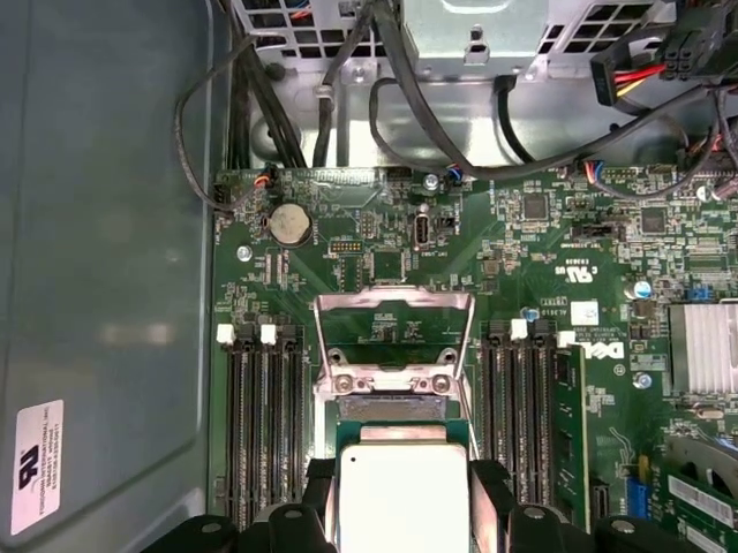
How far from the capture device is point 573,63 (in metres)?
0.25

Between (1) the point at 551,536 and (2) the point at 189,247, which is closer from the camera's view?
(1) the point at 551,536

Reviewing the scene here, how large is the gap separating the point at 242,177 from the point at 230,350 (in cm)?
8.8

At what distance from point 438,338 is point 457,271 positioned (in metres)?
0.03

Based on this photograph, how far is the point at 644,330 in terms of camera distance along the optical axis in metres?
0.22

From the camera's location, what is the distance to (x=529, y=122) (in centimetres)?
24.4

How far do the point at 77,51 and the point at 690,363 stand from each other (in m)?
0.27

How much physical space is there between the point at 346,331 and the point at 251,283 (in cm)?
5.3

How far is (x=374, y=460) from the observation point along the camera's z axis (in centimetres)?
14.5

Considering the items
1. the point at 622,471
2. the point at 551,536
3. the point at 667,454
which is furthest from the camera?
the point at 622,471

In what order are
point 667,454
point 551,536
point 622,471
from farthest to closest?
point 622,471 > point 667,454 > point 551,536

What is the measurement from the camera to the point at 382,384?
0.713ft

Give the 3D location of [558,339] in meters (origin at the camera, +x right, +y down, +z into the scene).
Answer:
(0.086, 0.026, 0.205)

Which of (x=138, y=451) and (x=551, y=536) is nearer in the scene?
(x=551, y=536)

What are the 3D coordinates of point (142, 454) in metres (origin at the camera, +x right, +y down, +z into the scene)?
(-0.084, 0.064, 0.168)

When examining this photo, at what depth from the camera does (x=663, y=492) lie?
19.2cm

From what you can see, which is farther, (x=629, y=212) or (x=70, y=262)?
(x=629, y=212)

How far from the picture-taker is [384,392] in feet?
0.72

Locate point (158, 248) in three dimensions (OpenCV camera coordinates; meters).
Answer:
(-0.084, -0.014, 0.181)

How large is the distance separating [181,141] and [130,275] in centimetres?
6.9

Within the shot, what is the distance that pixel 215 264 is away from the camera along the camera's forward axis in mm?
232

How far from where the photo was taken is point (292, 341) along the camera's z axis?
0.22 m

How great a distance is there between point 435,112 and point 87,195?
0.18 m
